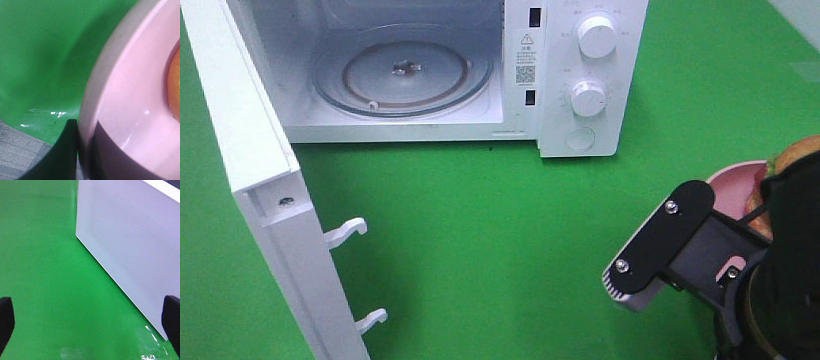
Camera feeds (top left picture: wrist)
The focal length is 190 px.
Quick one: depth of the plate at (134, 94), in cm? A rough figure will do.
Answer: Approximately 12 cm.
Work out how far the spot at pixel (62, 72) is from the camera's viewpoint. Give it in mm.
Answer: Approximately 209 mm.
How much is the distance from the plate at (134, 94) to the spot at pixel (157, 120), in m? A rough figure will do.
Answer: Approximately 0.04 m.
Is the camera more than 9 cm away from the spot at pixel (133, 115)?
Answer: Yes.
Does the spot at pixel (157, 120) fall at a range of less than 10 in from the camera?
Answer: Yes.
